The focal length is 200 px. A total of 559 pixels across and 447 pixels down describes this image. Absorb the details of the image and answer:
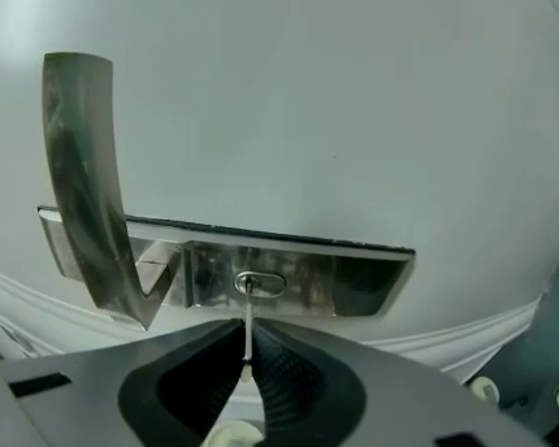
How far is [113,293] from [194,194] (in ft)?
0.235

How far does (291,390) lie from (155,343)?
2.22 inches

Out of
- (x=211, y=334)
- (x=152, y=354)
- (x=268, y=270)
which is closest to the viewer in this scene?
(x=152, y=354)

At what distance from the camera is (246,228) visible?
12.6 cm

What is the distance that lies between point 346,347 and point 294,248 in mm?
69

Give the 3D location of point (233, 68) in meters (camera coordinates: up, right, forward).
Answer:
(0.084, -0.022, 0.087)

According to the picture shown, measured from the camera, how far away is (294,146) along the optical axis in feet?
0.359

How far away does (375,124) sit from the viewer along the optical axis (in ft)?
0.357

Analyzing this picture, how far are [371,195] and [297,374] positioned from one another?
4.40 inches

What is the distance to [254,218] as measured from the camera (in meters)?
0.125

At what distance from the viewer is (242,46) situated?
3.26 inches

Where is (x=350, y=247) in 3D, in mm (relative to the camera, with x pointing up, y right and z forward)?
(-17, 50, 138)

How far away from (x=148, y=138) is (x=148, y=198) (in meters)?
0.038

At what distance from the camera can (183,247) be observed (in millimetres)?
114

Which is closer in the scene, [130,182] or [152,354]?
[152,354]

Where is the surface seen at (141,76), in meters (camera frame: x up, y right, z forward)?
(0.087, -0.076, 0.080)

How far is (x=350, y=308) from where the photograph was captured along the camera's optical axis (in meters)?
0.162

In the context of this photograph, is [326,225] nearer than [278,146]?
No

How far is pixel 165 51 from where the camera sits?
0.077 meters

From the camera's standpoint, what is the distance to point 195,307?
6.17 inches

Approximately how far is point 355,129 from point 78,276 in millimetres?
250

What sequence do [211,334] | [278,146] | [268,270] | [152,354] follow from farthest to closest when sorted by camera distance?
1. [268,270]
2. [278,146]
3. [211,334]
4. [152,354]
